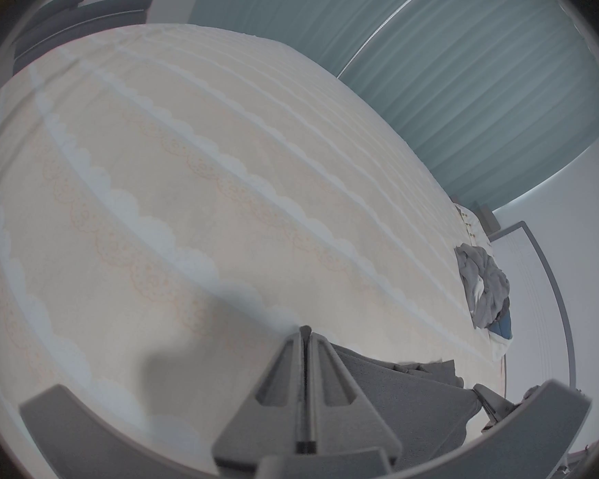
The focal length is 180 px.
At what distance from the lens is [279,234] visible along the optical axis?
11.9 centimetres

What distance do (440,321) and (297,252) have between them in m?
0.238

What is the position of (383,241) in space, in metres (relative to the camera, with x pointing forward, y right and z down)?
(0.186, 0.093, 0.001)

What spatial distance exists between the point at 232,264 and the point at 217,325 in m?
0.033

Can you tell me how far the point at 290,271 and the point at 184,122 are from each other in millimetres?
148

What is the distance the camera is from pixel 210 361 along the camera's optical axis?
6.7 cm

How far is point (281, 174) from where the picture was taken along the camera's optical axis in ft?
0.480

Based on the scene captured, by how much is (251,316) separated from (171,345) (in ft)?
0.138

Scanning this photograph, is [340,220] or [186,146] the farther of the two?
[340,220]

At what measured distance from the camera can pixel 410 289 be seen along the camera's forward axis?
0.586ft

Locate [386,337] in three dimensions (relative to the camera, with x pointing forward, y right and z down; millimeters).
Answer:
(128, 73, 82)

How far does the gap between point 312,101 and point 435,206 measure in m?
0.467

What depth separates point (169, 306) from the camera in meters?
0.069

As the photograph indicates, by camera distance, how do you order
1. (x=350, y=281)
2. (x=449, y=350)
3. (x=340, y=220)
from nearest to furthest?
(x=350, y=281) < (x=340, y=220) < (x=449, y=350)

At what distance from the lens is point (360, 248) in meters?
0.157

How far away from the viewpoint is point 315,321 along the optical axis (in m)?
0.104

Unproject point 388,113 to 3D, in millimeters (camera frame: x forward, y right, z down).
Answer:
(1038, 632, -917)

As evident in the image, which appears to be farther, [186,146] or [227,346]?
[186,146]

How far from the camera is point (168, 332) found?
0.064m

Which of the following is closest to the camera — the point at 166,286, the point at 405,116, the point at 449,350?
the point at 166,286

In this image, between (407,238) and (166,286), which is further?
(407,238)

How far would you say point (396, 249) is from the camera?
0.639 ft

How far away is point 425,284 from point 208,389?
25.6cm
